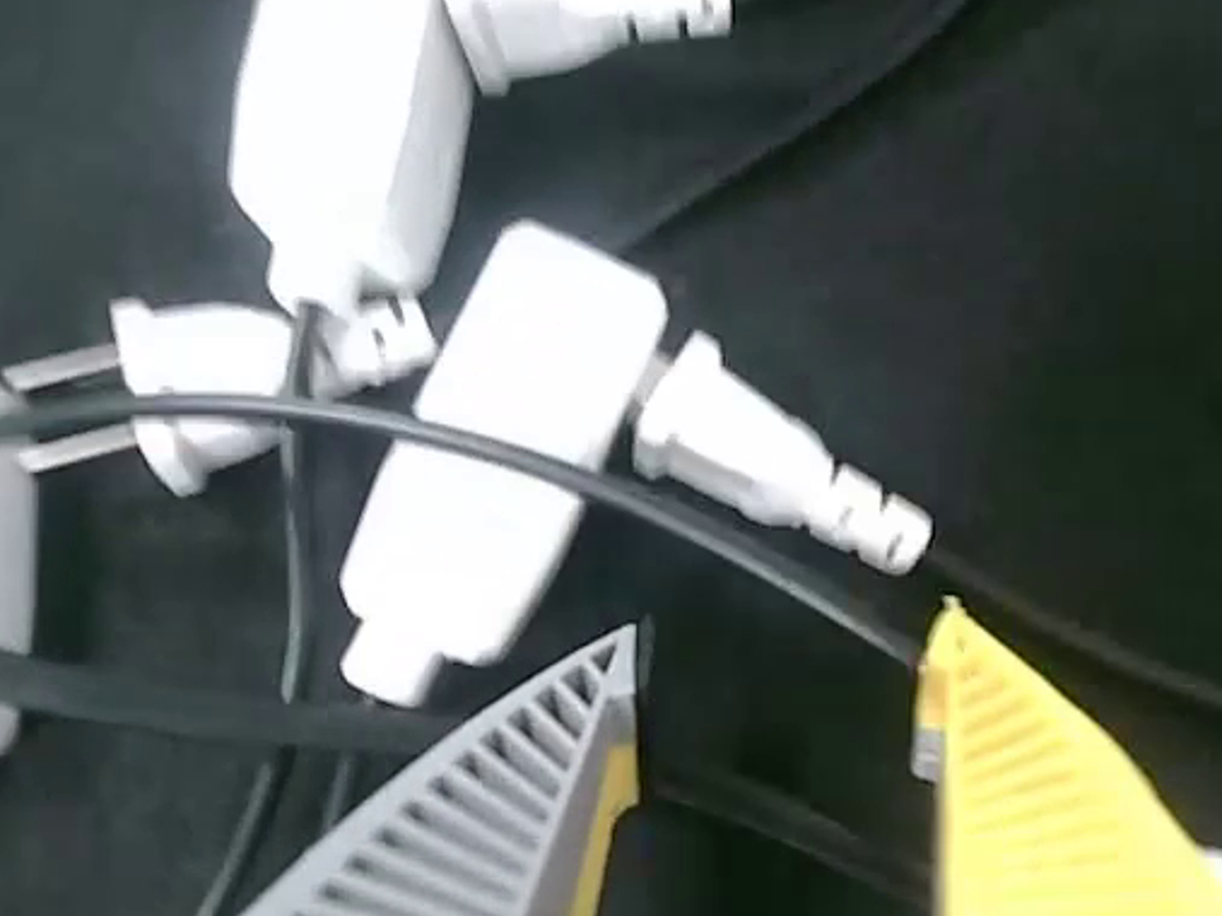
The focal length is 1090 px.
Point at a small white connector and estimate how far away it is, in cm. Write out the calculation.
Location: (709, 432)
Edge pixels: (652, 385), (868, 562)
Apparent size = sqrt((868 - 652)**2 + (562 - 385)**2) = 279 px
Actual size ~ 3.7 cm
Depth = focal length * actual size / apparent size = 1090 * 3.7 / 279 = 14.5 cm
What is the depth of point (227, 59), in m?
0.18
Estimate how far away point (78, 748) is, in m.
0.15
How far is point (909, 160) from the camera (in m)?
0.17
